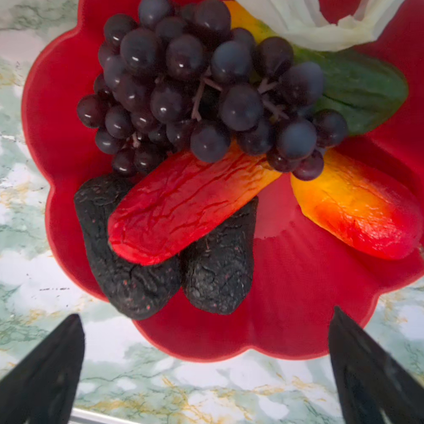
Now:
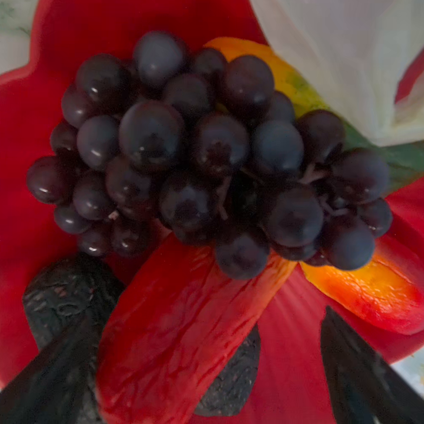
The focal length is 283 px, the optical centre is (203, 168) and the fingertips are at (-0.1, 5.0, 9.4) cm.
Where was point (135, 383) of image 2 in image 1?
[129, 218]
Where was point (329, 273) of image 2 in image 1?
[315, 197]
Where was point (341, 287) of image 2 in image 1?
[327, 212]
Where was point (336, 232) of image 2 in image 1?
[284, 127]
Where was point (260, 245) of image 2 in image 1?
[220, 134]
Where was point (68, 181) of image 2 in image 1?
[103, 111]
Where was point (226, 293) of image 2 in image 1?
[201, 177]
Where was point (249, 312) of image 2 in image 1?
[221, 197]
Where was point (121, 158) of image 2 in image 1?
[126, 74]
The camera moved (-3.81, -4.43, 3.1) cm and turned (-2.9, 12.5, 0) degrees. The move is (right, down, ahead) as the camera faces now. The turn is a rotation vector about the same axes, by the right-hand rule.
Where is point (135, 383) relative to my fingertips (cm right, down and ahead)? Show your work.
Same point in image 1: (129, 218)
Lens distortion: small
Corrected for the turn = (129, 218) rotated by (2.9, -12.5, 0) degrees = (59, 207)
Parallax in y = 207 − 383 = -176 px
Pixels from centre = 207 − 168 = 39 px
Depth = (focal length × move down − pixels from centre × move ahead) / parallax = (283 × (-4.43) − 39 × 3.1) / (-176) = (-1253.69 − 120.9) / (-176) = -1374.59 / (-176) = 7.8 cm
Right of the camera ≈ -1.9 cm
Down from the camera ≈ 5.6 cm
From the fingertips = (right, down, depth) − fingertips = (-1.9, 5.6, 7.8) − (-0.1, 5.0, 9.4) = (-1.8, 0.6, -1.6) cm
Between the fingers? yes
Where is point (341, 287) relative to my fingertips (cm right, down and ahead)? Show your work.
Same point in image 1: (327, 212)
Lens distortion: small
Corrected for the turn = (327, 212) rotated by (2.9, -12.5, 0) degrees = (258, 195)
Parallax in y = 195 − 287 = -92 px
Pixels from centre = 195 − 168 = 27 px
Depth = (focal length × move down − pixels from centre × move ahead) / parallax = (283 × (-4.43) − 27 × 3.1) / (-92) = (-1253.69 − 83.7) / (-92) = -1337.39 / (-92) = 14.5 cm
Right of the camera ≈ 7.0 cm
Down from the camera ≈ 5.8 cm
From the fingertips = (right, down, depth) − fingertips = (7.0, 5.8, 14.5) − (-0.1, 5.0, 9.4) = (7.1, 0.8, 5.1) cm
Between the fingers? no
